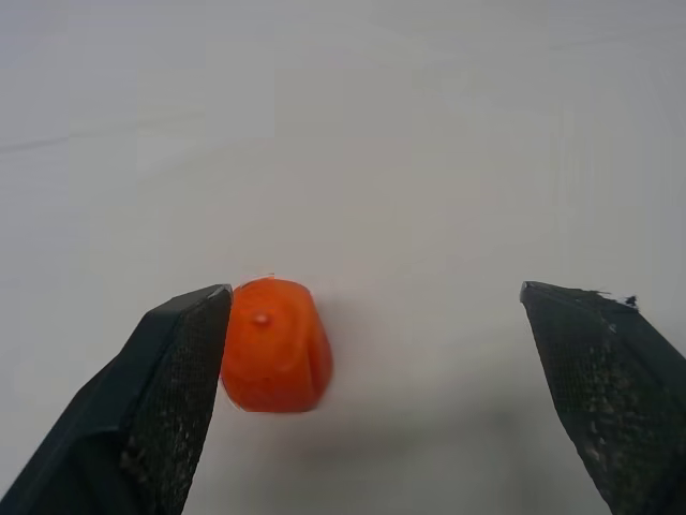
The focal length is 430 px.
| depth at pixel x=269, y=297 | 12.0 centimetres |
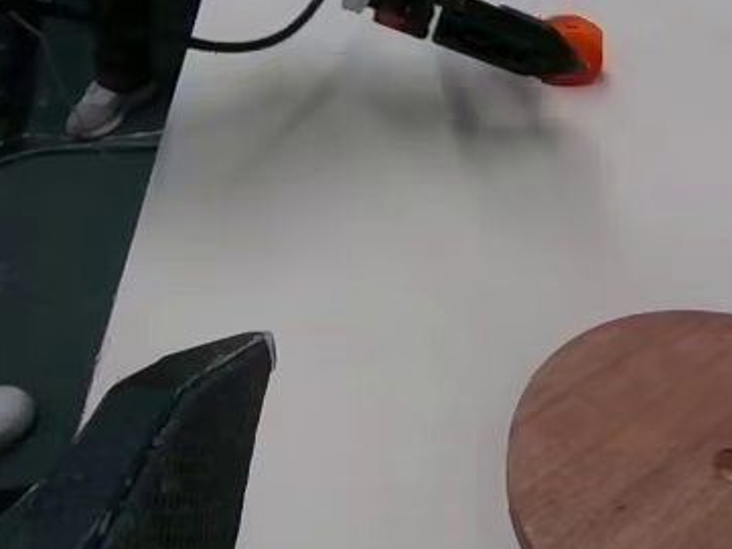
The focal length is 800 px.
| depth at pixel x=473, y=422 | 27.4 centimetres |
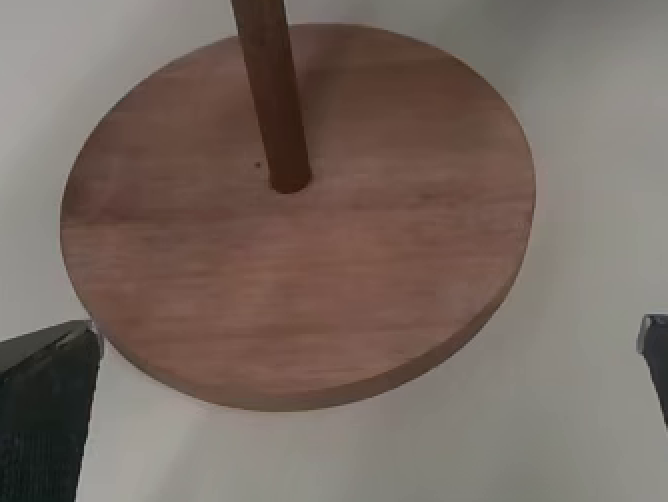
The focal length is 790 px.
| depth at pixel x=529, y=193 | 22.7 centimetres |
